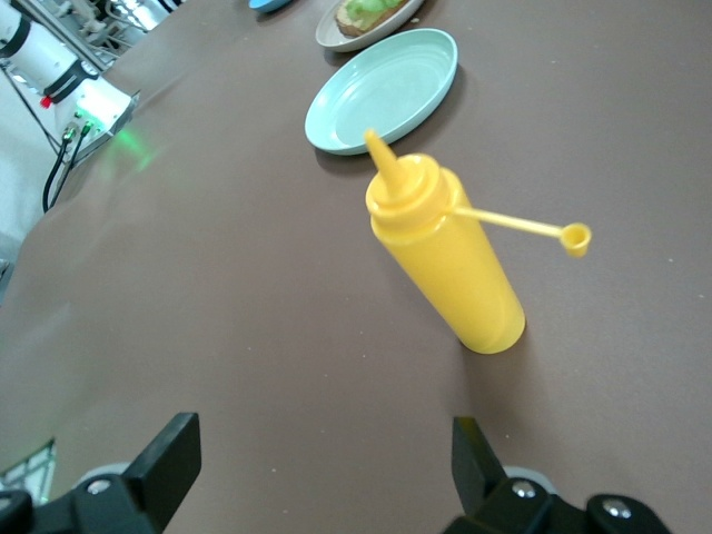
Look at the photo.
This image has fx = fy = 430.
Between the spot at <612, 413> and the spot at <602, 62>, the nearer to the camera turns out to be the spot at <612, 413>.
The spot at <70, 407> is at a depth of 519 mm.
Going straight from the spot at <602, 62> to the spot at <612, 413> covers 309 mm.
From the lens, the spot at <615, 369> is about 247 mm away.
Of the spot at <564, 41> and the spot at <576, 333>, the more remote from the camera is the spot at <564, 41>.
The camera sees the spot at <37, 48> at a depth of 989 mm.
The distance of the spot at <70, 407> from the spot at <37, 48> is about 915 mm.
